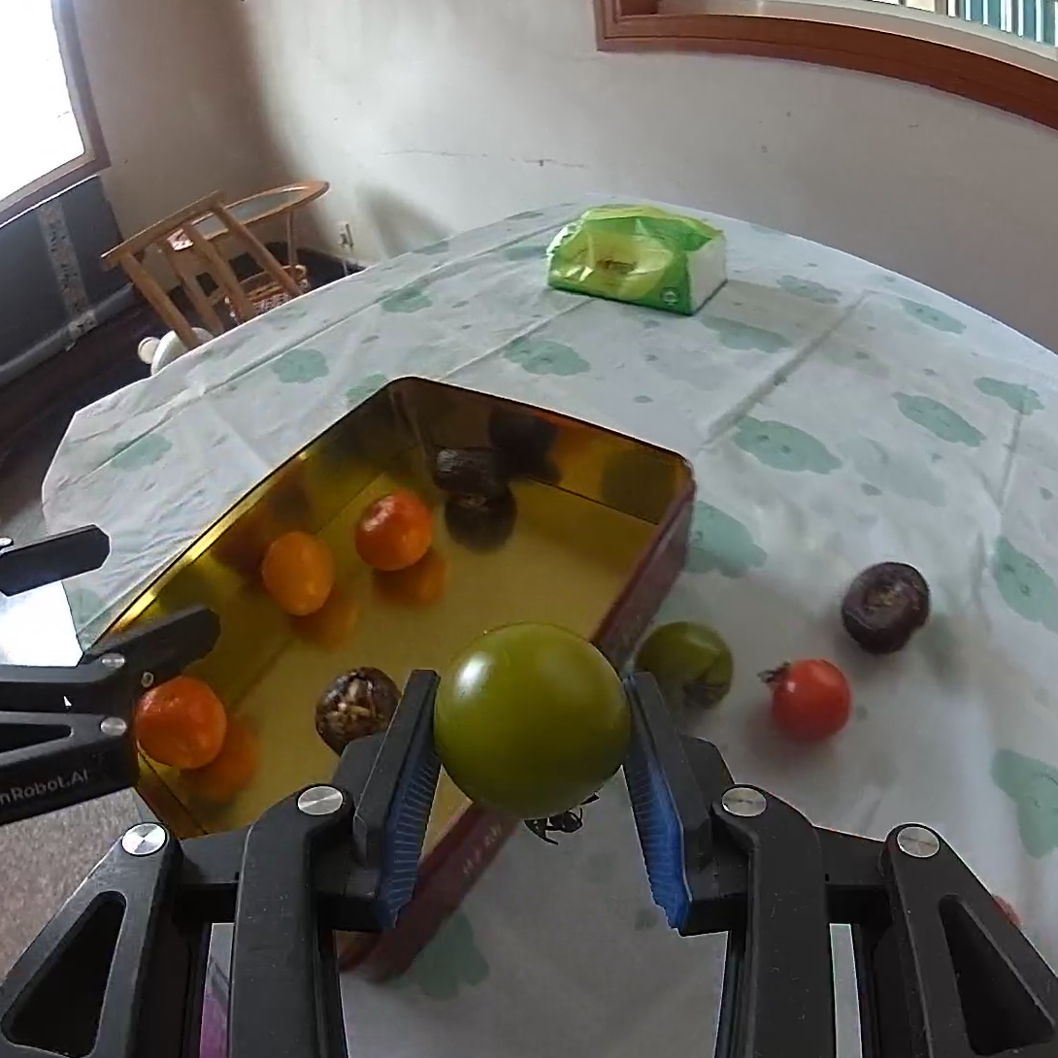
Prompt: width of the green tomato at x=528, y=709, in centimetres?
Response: Something like 3.6 centimetres.

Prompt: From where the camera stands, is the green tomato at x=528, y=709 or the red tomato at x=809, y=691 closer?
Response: I'd say the green tomato.

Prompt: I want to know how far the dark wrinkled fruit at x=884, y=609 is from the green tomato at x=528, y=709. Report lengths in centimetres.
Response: Best guess: 18.6 centimetres.

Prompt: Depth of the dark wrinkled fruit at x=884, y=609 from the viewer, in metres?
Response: That's 0.214 metres.

